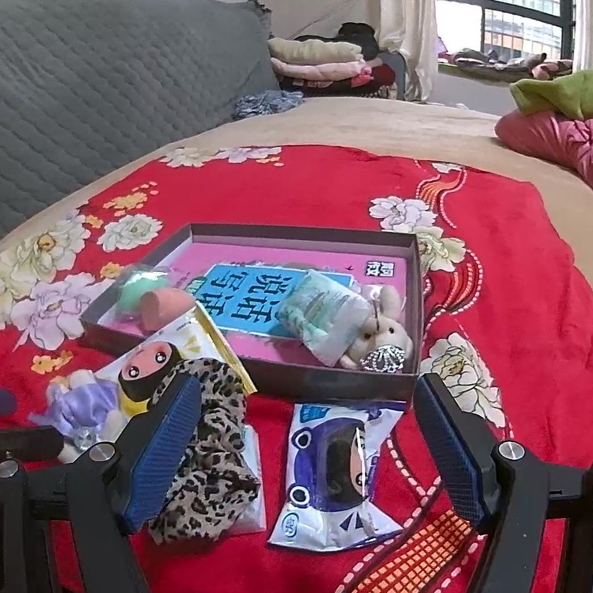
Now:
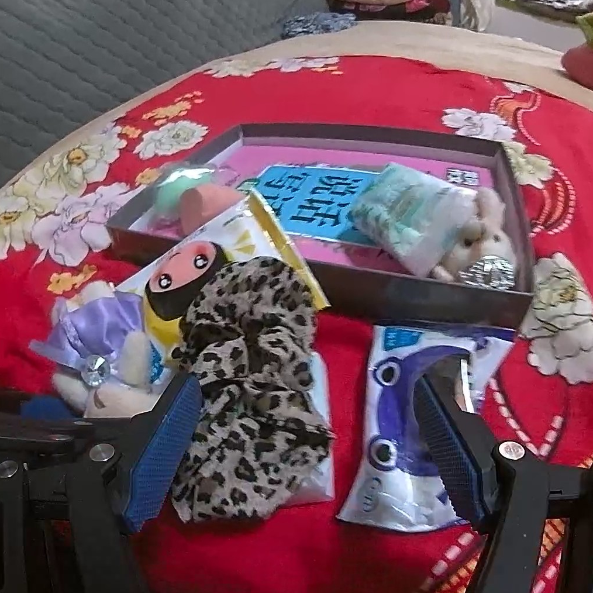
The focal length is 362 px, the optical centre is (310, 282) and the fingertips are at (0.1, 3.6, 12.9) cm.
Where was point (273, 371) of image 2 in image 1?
[214, 438]
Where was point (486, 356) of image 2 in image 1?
[379, 424]
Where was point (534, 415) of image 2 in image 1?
[423, 466]
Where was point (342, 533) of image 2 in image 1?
[273, 553]
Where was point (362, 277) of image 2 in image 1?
[284, 369]
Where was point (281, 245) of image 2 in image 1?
[220, 345]
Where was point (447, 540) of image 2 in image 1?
[353, 558]
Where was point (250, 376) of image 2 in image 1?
[199, 442]
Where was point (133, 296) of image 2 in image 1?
[110, 383]
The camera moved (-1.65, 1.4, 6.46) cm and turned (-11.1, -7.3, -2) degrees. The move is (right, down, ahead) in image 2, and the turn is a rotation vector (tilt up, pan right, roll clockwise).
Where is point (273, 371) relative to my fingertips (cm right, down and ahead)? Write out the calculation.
In image 1: (214, 438)
Lens distortion: too large to triangulate
Depth ≈ 13.4 cm
Right of the camera = (x - centre x) · depth / focal length = (273 - 310) · 13.4 / 362 = -1.4 cm
Down from the camera = (y - centre y) · depth / focal length = (371 - 282) · 13.4 / 362 = 3.3 cm
From the fingertips = (right, down, depth) - fingertips = (-1.4, 3.3, 13.4) - (0.1, 3.6, 12.9) = (-1.5, -0.3, 0.5) cm
Between the fingers? maybe
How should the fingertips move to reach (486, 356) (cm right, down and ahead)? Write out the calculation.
In image 1: (379, 424)
Lens distortion: too large to triangulate
Depth ≈ 16.1 cm
Right of the camera ≈ 8.7 cm
Down from the camera ≈ 3.6 cm
From the fingertips = (right, down, depth) - fingertips = (8.7, 3.6, 16.1) - (0.1, 3.6, 12.9) = (8.6, 0.0, 3.2) cm
Between the fingers? no
